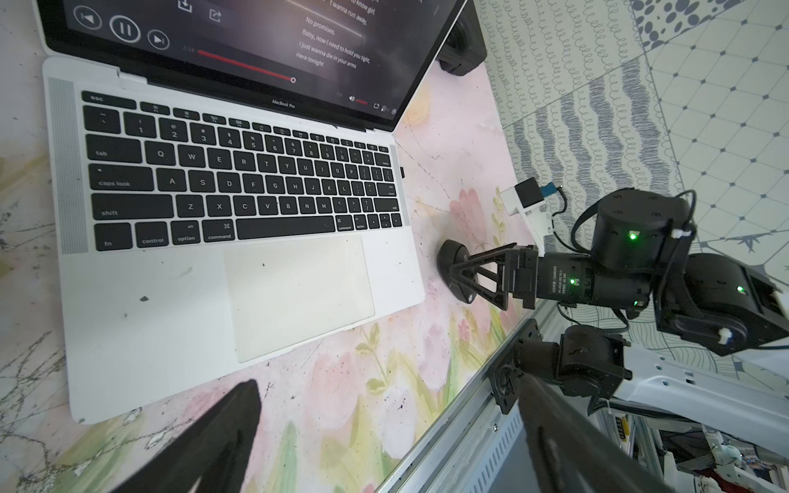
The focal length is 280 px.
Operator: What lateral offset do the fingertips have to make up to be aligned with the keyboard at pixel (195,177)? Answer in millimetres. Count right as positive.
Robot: -150
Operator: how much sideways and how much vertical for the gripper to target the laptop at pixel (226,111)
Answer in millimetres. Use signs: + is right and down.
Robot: (-140, -73)
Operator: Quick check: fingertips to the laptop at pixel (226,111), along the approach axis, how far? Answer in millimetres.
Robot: 197
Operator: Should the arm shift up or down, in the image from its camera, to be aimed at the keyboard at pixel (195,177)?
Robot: up
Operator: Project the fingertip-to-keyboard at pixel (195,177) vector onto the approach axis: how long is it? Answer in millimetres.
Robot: 150
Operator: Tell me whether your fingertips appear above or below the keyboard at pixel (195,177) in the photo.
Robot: below
